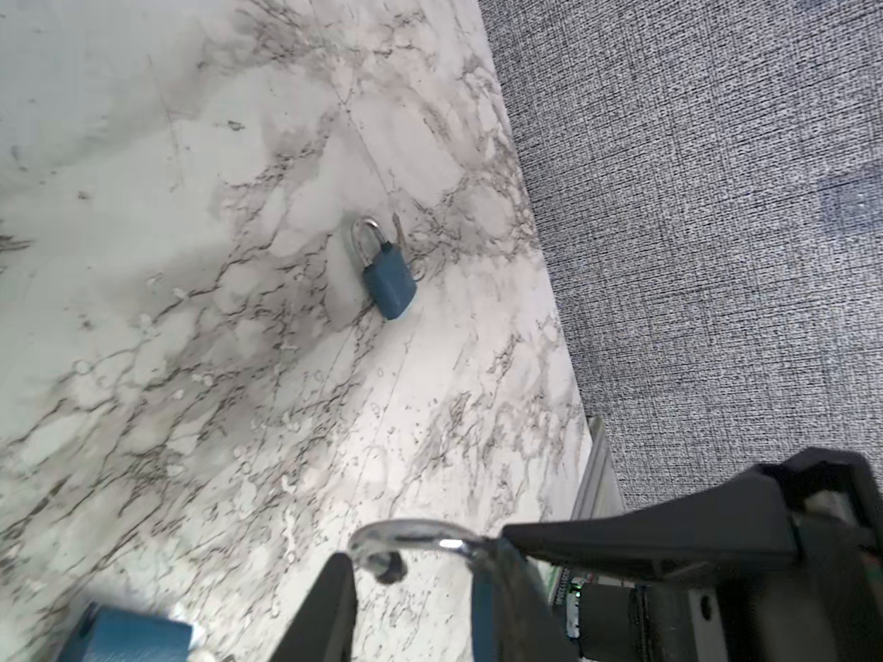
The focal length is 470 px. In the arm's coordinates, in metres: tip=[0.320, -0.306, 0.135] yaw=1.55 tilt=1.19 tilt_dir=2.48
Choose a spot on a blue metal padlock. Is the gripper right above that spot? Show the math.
Blue metal padlock: pixel (389, 282)
Going straight down, the gripper lands at: (101, 551)
Error right in the image: about 0.132 m
Error up in the image: about 0.137 m
Image right, in the arm's axes = (cos(yaw), sin(yaw)) = (cos(1.55), sin(1.55)) = (0.021, 1.000)
Image up, in the arm's axes = (-sin(yaw), cos(yaw)) = (-1.000, 0.021)
Move = error right * image right + error up * image up = 0.132 * (0.021, 1.000) + 0.137 * (-1.000, 0.021) = (-0.134, 0.135) m
Target = tip + move = (0.320, -0.306) + (-0.134, 0.135) = (0.186, -0.171) m
Distance to move = sqrt((-0.134)^2 + 0.135^2) = 0.190 m
Lined up (within 0.02 m)? 0.190 >= 0.02, so no
